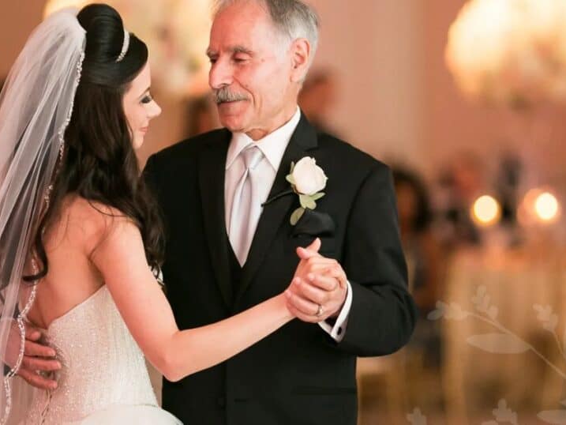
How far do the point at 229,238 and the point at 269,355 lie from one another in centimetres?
28

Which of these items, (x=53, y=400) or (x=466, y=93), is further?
(x=466, y=93)

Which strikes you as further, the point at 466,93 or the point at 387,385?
the point at 466,93

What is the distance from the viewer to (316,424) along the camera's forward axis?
2.81m

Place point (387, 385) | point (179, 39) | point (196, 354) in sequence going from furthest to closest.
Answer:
point (387, 385), point (179, 39), point (196, 354)

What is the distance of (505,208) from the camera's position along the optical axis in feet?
32.6

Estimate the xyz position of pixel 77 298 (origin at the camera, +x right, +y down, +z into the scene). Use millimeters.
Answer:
(-436, 182, 2641)

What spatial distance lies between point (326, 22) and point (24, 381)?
9457mm

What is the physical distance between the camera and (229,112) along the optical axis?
2784 millimetres

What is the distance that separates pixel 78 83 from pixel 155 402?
72 cm

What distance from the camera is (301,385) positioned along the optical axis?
2799mm

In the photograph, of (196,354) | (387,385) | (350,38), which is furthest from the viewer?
(350,38)

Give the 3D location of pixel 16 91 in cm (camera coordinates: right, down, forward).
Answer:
(-58, -27, 272)

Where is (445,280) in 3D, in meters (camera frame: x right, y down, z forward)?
(0.97, 0.41, 7.45)

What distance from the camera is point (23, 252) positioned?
2640mm

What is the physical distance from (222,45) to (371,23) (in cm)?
996

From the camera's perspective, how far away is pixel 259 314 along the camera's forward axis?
8.19 ft

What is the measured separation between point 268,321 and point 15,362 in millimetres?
643

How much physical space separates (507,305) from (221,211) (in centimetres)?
468

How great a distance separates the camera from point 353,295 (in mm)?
2617

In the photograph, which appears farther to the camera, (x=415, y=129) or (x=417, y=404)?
(x=415, y=129)

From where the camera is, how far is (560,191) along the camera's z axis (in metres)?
13.2

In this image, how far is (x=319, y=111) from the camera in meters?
7.35
